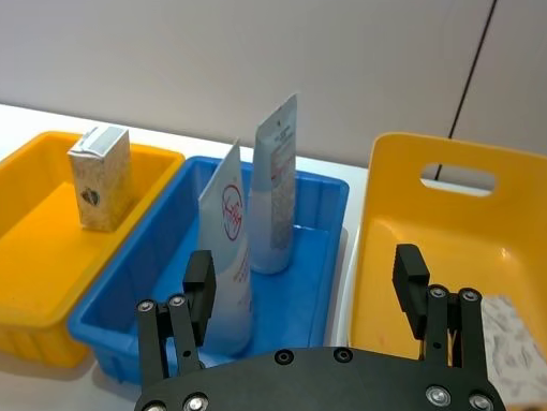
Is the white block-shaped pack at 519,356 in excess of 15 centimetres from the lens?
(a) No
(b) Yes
(b) Yes
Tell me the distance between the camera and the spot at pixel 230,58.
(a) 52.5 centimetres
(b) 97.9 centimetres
(a) 52.5 centimetres
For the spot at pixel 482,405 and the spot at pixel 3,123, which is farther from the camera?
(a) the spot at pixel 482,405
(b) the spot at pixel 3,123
(b) the spot at pixel 3,123
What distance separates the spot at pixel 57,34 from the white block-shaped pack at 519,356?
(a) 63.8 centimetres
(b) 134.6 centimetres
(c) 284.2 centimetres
(a) 63.8 centimetres
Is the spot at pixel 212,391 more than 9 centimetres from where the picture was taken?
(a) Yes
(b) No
(a) Yes
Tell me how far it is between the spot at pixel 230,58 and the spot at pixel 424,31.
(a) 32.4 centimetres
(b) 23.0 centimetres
(b) 23.0 centimetres
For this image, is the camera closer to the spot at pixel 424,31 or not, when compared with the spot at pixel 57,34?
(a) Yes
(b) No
(a) Yes
